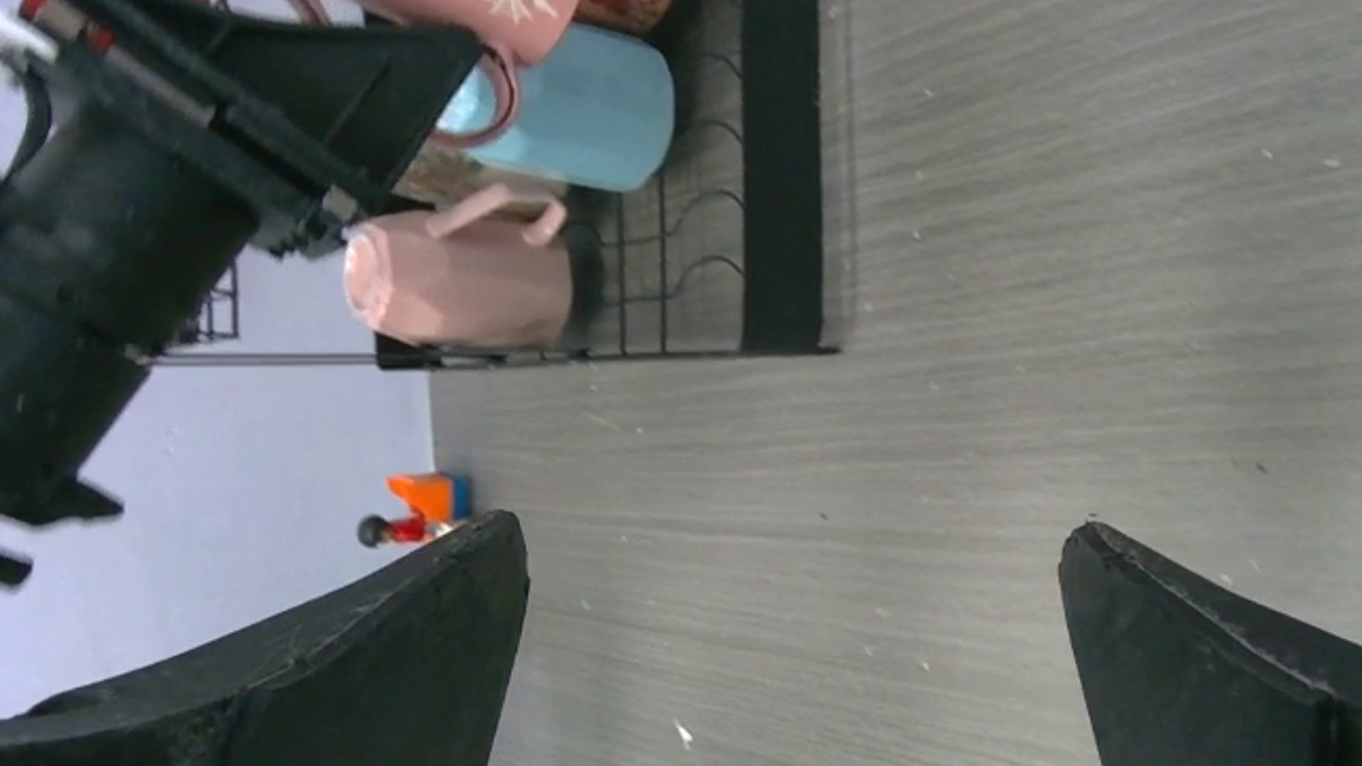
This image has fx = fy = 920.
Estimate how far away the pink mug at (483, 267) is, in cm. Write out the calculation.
Physical size ~ 12.5 cm
Endpoints: (344, 267), (569, 267)
Size in the image = 569 - 344 = 225 px
Depth = focal length * physical size / size in the image = 920 * 12.5 / 225 = 51.1 cm
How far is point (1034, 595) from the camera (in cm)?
39.2
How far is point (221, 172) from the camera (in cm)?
26.2
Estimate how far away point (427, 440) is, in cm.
77.9
